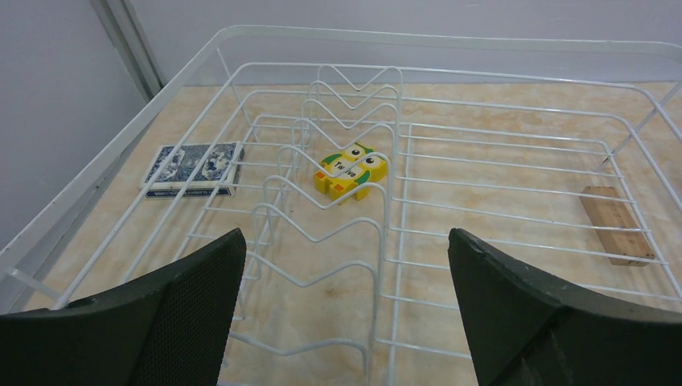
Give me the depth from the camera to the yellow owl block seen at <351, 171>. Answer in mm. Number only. 335
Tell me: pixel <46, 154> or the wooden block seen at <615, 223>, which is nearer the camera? wooden block seen at <615, 223>
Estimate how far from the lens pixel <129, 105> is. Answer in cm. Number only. 46.2
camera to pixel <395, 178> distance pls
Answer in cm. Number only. 35.1
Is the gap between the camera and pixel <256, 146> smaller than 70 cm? Yes.
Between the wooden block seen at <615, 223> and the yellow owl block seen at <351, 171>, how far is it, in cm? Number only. 23.1
